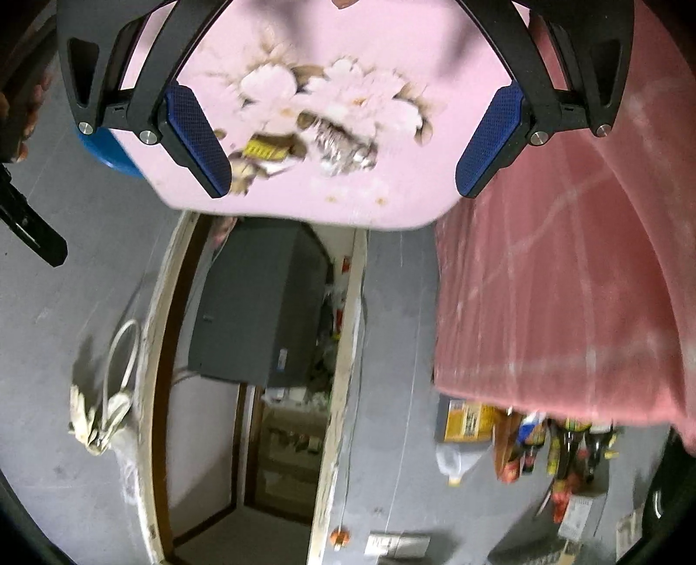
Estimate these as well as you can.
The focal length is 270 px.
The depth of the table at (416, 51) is 14 centimeters.
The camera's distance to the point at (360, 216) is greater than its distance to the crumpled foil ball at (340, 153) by 14 centimeters.
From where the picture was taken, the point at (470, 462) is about 45 centimeters away.
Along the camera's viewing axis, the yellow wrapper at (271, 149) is 24 centimeters out.
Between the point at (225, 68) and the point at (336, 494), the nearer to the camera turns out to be the point at (225, 68).
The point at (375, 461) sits 55 centimeters from the camera.
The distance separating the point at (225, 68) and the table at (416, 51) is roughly 16 centimeters.
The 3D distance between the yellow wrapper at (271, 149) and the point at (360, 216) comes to 17 centimeters.
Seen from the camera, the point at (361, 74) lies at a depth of 17 centimeters.
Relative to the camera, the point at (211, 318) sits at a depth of 118 centimeters.
